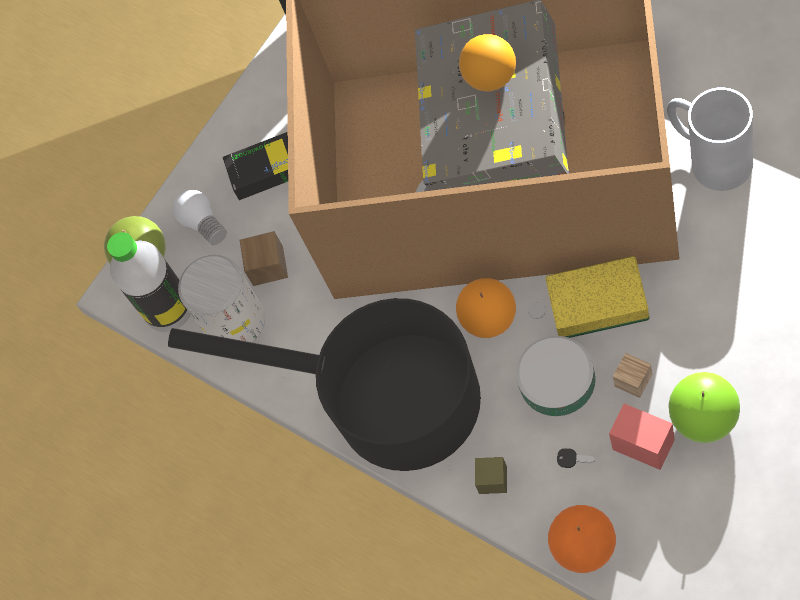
The camera is separated from the mug at (718, 123) by 2.01 meters.
The point at (382, 68) appears at a camera distance of 2.15 meters.
The pot at (380, 380) lies at roughly 2.00 meters from the camera.
The front-to-back separation from the cube at (263, 258) back to the point at (399, 543) is 0.53 meters.
The direct distance between the pot at (380, 380) and the point at (794, 145) works out to 0.55 meters.
The camera depth at the box at (258, 166) is 2.12 meters.
The distance from the camera to the point at (794, 145) is 2.03 meters.
